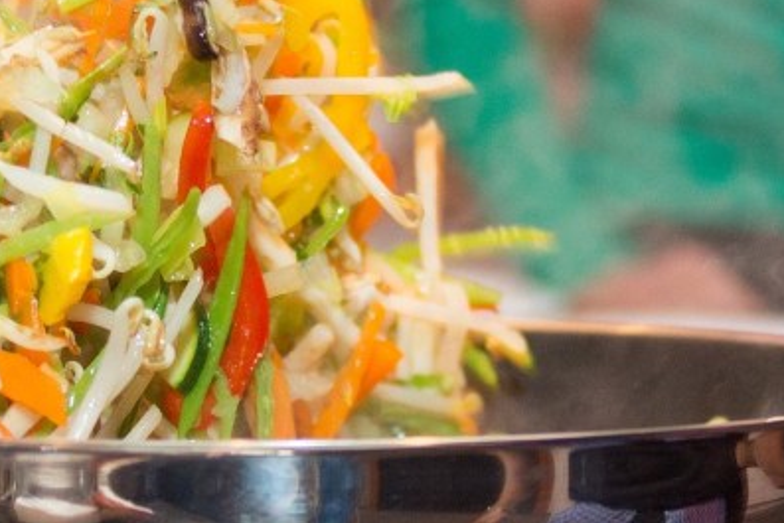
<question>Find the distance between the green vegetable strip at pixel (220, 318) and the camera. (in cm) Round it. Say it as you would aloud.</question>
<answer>Sixty-eight centimetres</answer>
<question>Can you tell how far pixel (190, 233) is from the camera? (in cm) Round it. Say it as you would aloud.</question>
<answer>Sixty-six centimetres</answer>
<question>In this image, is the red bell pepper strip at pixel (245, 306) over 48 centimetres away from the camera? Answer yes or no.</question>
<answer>Yes</answer>
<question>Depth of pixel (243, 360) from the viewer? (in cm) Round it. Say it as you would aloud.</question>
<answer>Sixty-eight centimetres</answer>
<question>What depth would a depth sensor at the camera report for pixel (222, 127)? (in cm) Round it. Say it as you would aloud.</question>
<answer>Sixty-seven centimetres</answer>
